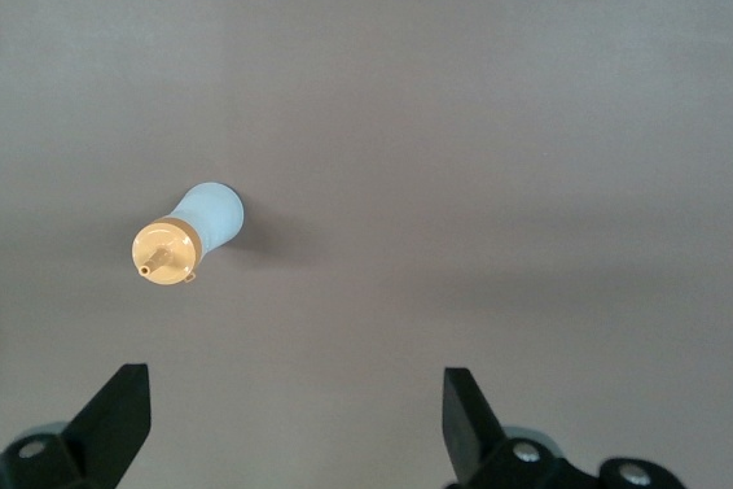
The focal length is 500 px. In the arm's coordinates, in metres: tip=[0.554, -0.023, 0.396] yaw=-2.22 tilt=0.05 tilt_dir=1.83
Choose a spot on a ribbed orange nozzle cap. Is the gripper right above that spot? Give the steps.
Ribbed orange nozzle cap: at (167, 250)
Where the gripper would land: (331, 192)
Error right in the image: about -0.129 m
Error up in the image: about -0.023 m
Image right, in the arm's axes = (cos(yaw), sin(yaw)) = (cos(-2.22), sin(-2.22)) = (-0.605, -0.797)
Image up, in the arm's axes = (-sin(yaw), cos(yaw)) = (0.797, -0.605)
Move = error right * image right + error up * image up = -0.129 * (-0.605, -0.797) + (-0.023) * (0.797, -0.605) = (0.060, 0.117) m
New position = tip + move = (0.554, -0.023) + (0.060, 0.117) = (0.614, 0.094) m
Length of the move = sqrt(0.060^2 + 0.117^2) = 0.131 m
Lined up (within 0.02 m)? 0.131 >= 0.02, so no
